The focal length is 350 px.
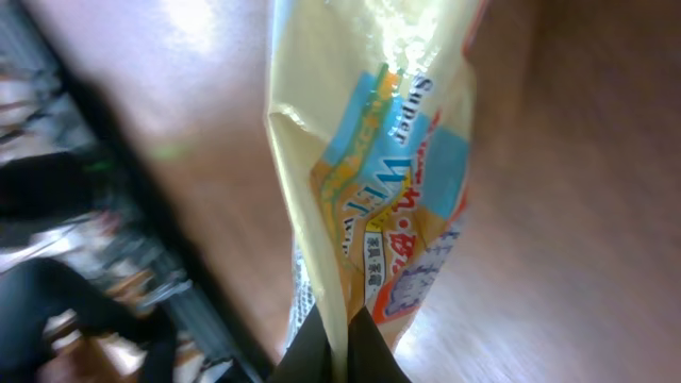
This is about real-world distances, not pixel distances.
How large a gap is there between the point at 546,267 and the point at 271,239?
0.205 m

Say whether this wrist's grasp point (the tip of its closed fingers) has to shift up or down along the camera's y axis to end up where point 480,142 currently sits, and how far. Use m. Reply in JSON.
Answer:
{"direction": "up", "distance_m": 0.063}

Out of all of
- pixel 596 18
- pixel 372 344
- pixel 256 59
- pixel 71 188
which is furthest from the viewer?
pixel 71 188

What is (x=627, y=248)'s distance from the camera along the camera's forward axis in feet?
0.607

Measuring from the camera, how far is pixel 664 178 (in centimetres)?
17.0

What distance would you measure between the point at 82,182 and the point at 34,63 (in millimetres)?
160

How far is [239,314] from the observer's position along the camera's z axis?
1.147 feet

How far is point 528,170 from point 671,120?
6.4 cm

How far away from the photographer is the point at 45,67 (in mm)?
347

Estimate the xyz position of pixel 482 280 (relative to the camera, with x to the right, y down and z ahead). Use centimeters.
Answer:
(9.5, 5.9, 22.6)

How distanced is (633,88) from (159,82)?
33.7 cm

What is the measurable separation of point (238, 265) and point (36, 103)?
0.885ft

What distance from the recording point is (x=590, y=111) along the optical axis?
6.91 inches

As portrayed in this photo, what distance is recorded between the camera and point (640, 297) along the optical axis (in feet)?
0.619

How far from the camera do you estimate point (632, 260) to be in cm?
18.5

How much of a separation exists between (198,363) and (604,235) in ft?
1.304

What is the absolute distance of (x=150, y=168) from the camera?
34.7 cm

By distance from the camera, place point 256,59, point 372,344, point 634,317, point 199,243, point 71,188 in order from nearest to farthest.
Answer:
point 372,344 → point 634,317 → point 256,59 → point 71,188 → point 199,243

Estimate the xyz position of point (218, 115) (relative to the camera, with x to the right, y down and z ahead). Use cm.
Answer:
(-9.9, -6.2, 28.6)

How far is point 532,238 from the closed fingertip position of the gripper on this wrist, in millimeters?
161

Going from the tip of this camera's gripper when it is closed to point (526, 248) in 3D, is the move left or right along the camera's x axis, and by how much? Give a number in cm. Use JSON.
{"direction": "right", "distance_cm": 11.5}

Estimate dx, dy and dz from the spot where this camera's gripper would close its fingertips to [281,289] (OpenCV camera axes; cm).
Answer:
(-5.0, 5.5, 21.7)

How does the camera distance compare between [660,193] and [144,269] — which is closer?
[660,193]

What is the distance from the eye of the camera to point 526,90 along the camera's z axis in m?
0.186

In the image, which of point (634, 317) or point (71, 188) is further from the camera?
point (71, 188)

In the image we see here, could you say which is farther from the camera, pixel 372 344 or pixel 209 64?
pixel 209 64

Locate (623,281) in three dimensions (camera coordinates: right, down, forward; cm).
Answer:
(15.9, 5.1, 19.0)
